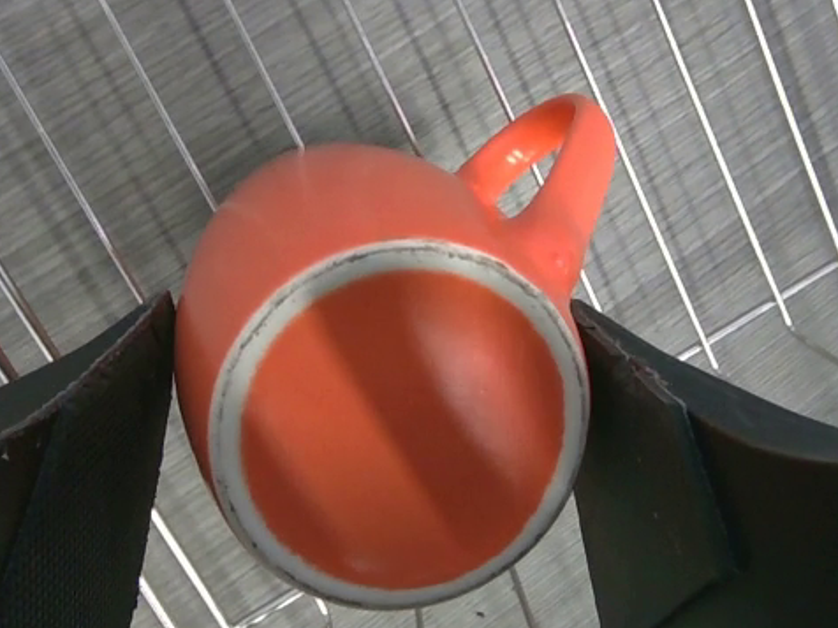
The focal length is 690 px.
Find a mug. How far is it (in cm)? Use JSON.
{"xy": [389, 465], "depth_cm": 9.8}
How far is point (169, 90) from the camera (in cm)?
20.8
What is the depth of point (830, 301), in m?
0.272
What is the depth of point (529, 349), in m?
0.100
